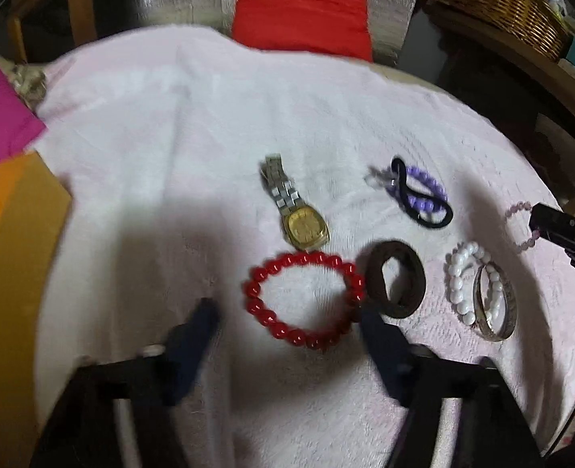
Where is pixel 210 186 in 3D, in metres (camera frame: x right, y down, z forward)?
(-0.055, -0.034, 0.170)

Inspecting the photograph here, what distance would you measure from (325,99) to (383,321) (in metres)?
0.27

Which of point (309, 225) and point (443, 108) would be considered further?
point (443, 108)

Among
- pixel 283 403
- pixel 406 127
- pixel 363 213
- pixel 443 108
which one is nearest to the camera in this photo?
pixel 283 403

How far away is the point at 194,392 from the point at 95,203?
165 mm

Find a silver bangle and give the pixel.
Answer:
(481, 290)

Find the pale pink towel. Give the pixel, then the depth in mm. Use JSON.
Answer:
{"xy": [188, 131], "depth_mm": 211}

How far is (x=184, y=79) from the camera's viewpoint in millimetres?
294

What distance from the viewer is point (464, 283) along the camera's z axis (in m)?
0.14

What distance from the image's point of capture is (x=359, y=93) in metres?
0.29

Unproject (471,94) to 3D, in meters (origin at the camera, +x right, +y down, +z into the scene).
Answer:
(0.720, -0.547, 0.646)

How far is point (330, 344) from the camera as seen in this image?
0.12m

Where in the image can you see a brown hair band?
(396,280)

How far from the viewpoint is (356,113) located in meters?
0.25

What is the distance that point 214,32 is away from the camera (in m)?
0.39

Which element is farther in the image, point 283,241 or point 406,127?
point 406,127

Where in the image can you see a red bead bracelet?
(305, 300)

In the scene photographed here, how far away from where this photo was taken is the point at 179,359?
74 millimetres

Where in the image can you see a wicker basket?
(506, 6)

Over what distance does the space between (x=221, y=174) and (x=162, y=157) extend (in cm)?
6.4

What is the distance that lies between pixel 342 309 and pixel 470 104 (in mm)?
1034

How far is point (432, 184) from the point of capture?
0.621 ft

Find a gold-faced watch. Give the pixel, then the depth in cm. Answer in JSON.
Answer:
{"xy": [299, 211], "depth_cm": 15.4}
